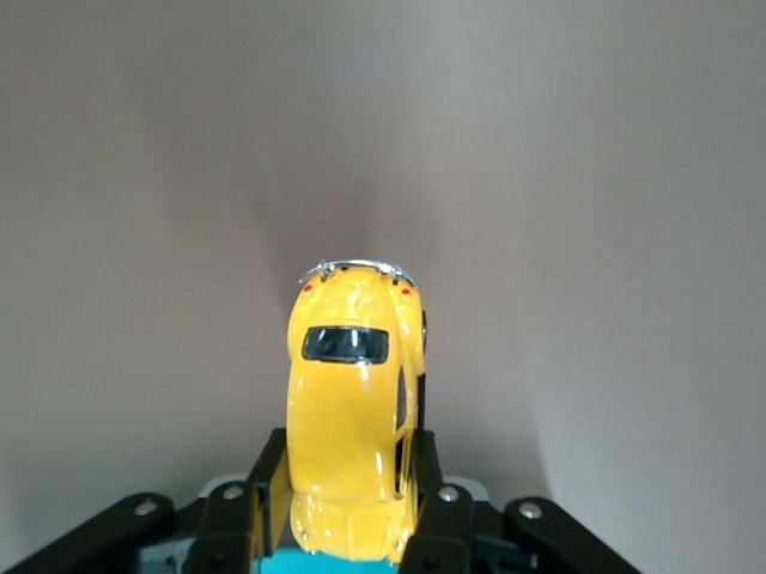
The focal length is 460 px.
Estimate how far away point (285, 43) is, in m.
0.24
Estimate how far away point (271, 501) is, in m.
0.13
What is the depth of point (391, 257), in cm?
25.0
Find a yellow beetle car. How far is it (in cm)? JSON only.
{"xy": [357, 319], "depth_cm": 14.2}
